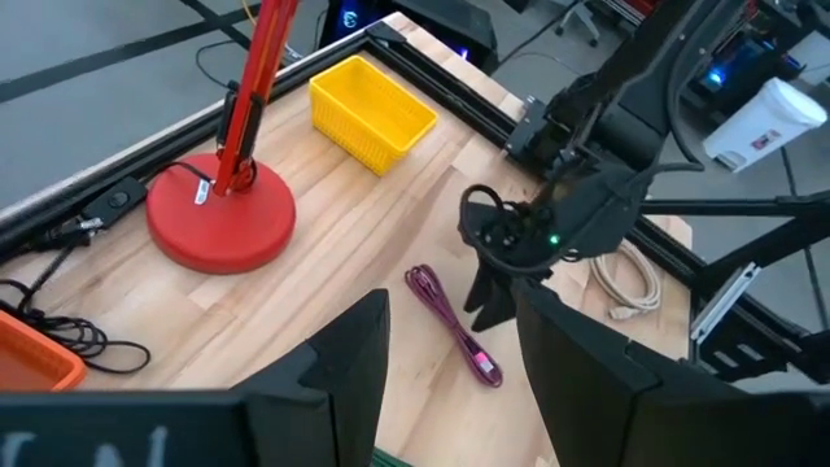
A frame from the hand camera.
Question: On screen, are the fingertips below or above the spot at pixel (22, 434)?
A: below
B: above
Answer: B

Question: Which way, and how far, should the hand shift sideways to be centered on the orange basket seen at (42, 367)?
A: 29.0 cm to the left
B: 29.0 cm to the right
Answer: A

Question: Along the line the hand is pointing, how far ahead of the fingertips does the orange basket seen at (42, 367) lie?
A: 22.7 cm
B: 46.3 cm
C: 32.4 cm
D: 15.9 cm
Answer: D

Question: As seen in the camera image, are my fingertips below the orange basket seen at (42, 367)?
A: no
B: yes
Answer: A

